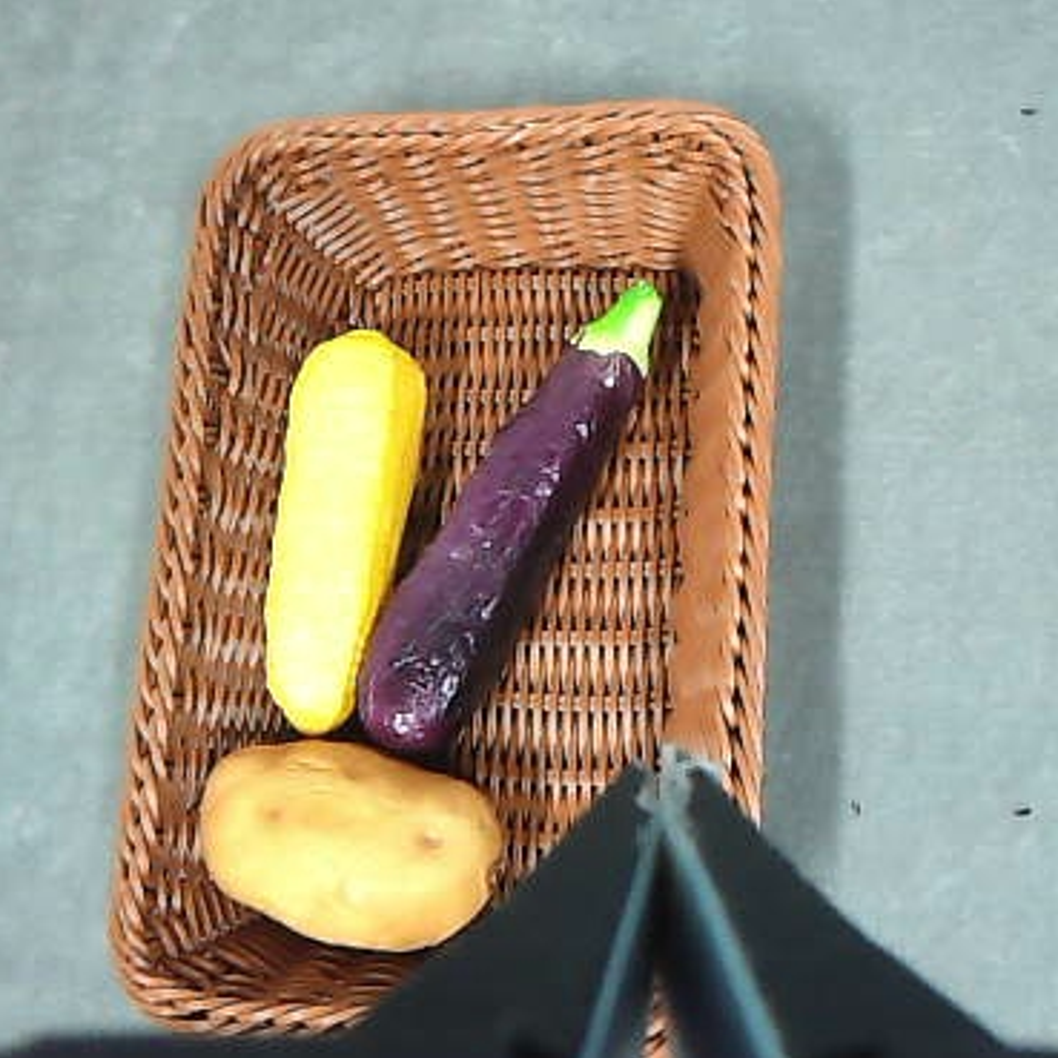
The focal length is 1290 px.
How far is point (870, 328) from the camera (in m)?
0.46
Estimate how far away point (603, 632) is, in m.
0.44
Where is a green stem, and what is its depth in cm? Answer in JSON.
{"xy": [623, 325], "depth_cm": 41.5}
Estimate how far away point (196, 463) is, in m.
0.41
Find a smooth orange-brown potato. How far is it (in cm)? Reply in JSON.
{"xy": [354, 844], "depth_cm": 37.4}
